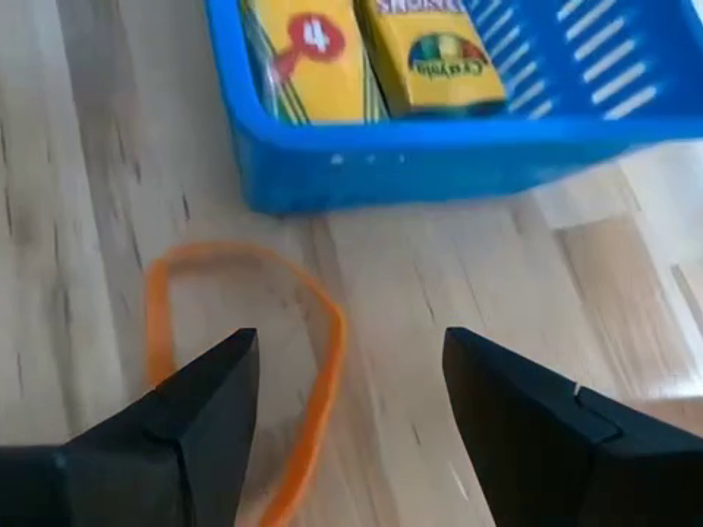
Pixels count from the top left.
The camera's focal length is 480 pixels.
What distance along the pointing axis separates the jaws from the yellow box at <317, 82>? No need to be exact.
3 cm.
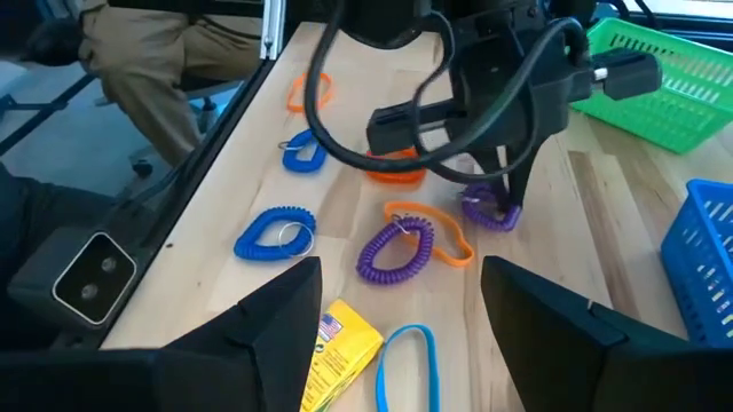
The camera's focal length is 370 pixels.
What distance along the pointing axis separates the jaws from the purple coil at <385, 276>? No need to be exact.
12 cm.
